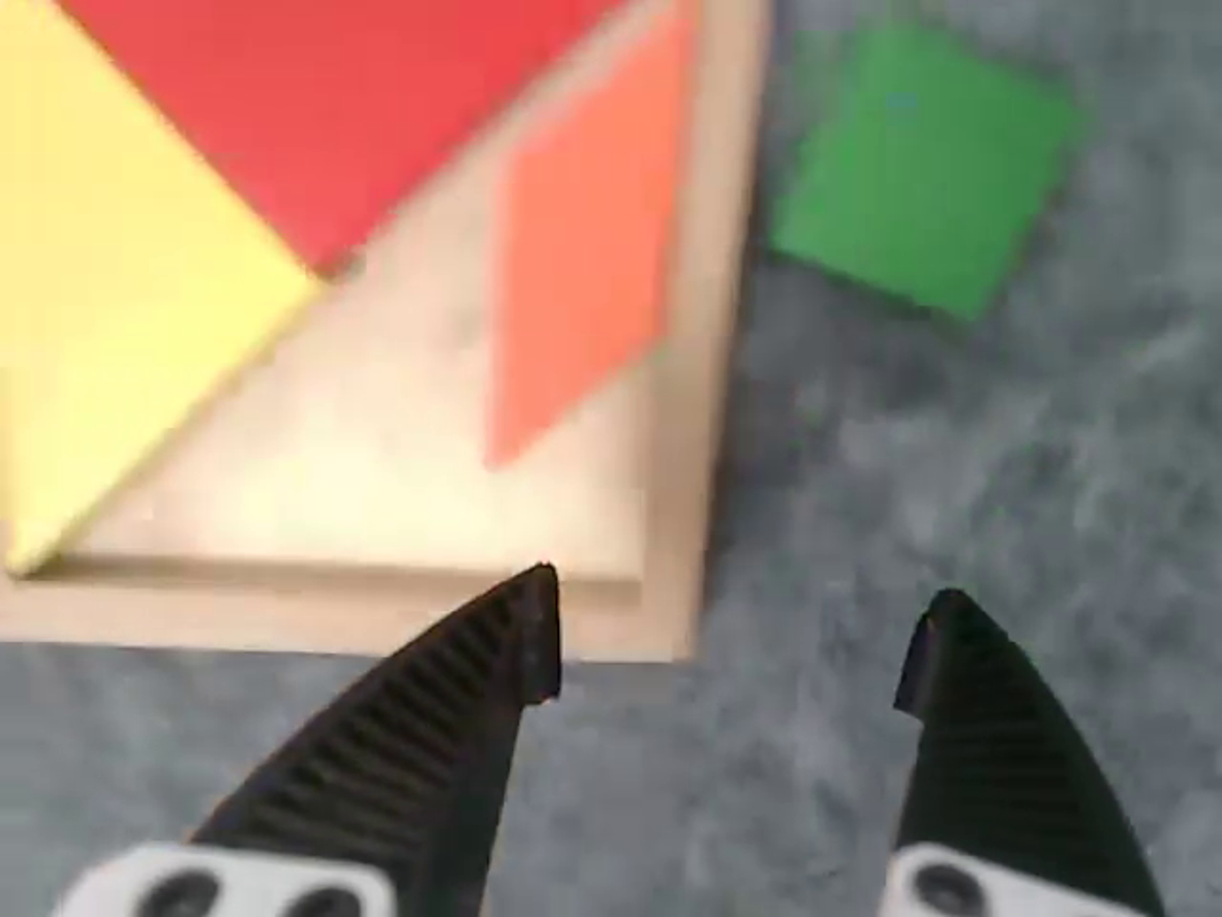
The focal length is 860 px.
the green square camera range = 0.131 metres
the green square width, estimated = 0.036 metres
